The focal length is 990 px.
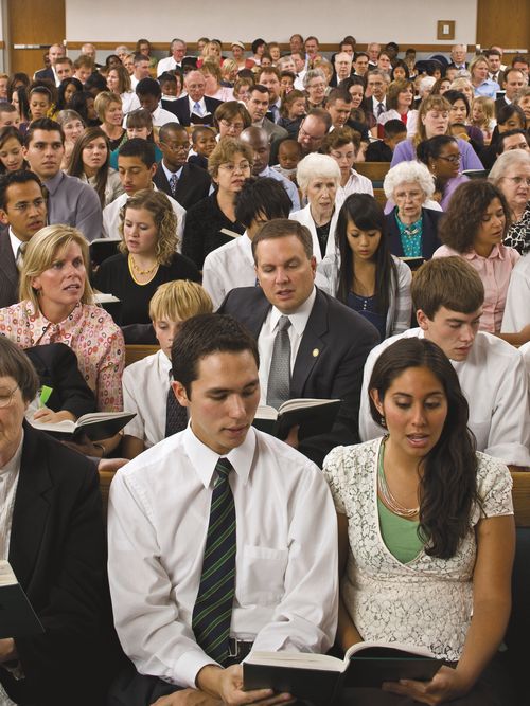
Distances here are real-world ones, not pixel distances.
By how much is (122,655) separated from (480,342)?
1.49m

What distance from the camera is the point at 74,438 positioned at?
2.96 meters

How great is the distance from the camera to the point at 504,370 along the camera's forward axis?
3158 mm

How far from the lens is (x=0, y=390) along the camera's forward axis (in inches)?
90.2

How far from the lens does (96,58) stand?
17.0 m

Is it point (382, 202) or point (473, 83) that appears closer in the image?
point (382, 202)

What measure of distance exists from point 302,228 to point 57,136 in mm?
2899

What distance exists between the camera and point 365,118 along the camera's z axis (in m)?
10.0

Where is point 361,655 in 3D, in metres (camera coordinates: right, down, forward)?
(0.20, 0.63, 2.06)

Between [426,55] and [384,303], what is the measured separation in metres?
13.6

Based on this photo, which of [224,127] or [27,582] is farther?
[224,127]

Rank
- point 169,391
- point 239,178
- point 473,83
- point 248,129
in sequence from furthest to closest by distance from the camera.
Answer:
1. point 473,83
2. point 248,129
3. point 239,178
4. point 169,391

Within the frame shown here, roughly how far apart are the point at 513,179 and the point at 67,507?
362cm

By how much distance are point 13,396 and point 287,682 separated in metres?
0.90

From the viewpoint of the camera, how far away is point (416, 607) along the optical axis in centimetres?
238

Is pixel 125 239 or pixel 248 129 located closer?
pixel 125 239

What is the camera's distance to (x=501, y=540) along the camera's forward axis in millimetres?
2391

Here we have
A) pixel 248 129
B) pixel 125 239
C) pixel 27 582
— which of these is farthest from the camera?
pixel 248 129

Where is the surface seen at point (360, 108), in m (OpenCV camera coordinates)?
(1.04, -2.67, 10.83)

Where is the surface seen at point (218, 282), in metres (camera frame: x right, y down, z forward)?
(-0.23, -0.36, 4.99)

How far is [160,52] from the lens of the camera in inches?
667

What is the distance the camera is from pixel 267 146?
6859 mm

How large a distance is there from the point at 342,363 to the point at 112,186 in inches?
147
